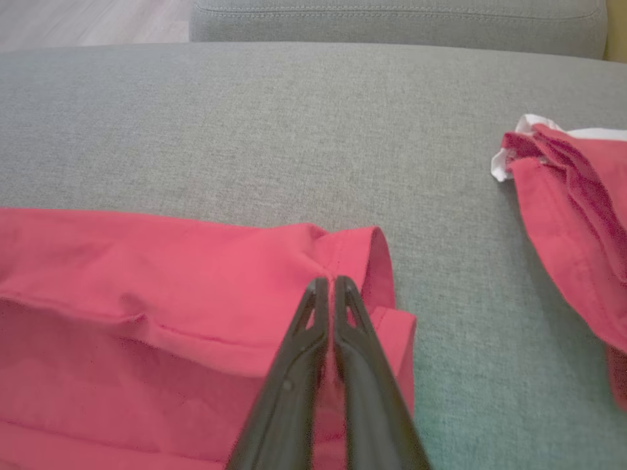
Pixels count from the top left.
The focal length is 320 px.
checking depth order, point (38, 148) or point (599, 279) nearer the camera?
Answer:
point (599, 279)
what depth is point (215, 260) at
Report lengths in centimetres. No need to be exact. Just the number.
Answer:
15
From where the camera stands, is point (390, 37) or point (498, 68) closer?
Answer:
point (498, 68)
Could you estimate how far point (478, 413) is from the camera in centimetres? No need to be exact. Just the number.
Answer:
13
How far would I have to move to get from point (599, 279) to point (478, 413) in a straight line in centimetres? No need to be exact. Just the number.
Answer:
8
Please compute the straight-line distance between point (498, 68) and point (38, 148). Report lengths in centimetres. No need to be exact. Just the number.
Answer:
36
